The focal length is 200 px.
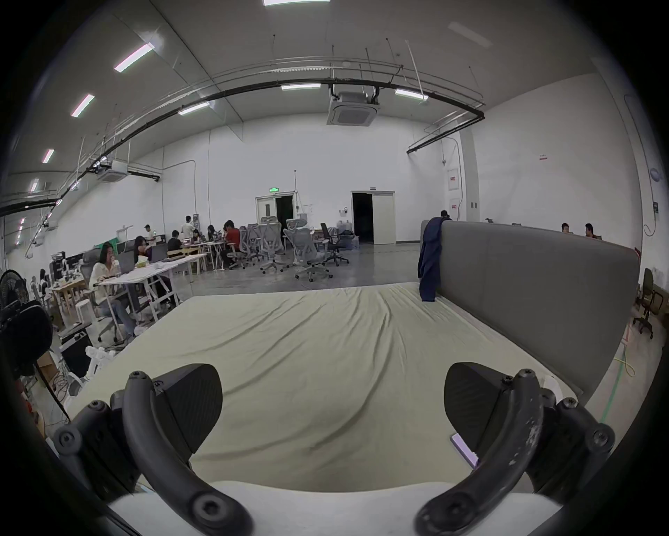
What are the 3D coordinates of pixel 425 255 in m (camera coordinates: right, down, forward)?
(0.635, -0.087, 1.284)

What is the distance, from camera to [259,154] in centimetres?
631.5

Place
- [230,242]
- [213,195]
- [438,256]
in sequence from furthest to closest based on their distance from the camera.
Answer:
[213,195], [230,242], [438,256]

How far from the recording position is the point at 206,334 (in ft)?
2.886

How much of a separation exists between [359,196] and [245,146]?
489.1cm

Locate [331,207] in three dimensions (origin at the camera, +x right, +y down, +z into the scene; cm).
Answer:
(-11.7, -227.1, 711.0)

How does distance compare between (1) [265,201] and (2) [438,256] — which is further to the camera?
(1) [265,201]

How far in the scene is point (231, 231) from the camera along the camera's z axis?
4.460 m

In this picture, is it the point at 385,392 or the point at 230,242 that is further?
the point at 230,242

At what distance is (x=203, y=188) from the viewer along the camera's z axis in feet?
20.730

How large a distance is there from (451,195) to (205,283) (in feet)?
29.381

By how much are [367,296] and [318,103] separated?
7336 millimetres

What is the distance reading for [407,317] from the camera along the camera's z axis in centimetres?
101.1

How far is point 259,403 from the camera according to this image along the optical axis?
502mm

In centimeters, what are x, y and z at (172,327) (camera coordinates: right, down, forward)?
(-100.2, 36.5, 92.2)

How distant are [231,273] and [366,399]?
471.2 centimetres

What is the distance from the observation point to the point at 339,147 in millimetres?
6571

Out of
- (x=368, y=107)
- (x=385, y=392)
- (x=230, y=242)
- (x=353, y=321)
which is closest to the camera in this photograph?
(x=385, y=392)

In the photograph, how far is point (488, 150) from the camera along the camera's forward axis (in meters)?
4.961

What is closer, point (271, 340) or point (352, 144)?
point (271, 340)

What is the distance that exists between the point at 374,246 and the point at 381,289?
19.440ft

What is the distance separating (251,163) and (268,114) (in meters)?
2.086

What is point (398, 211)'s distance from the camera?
290.19 inches
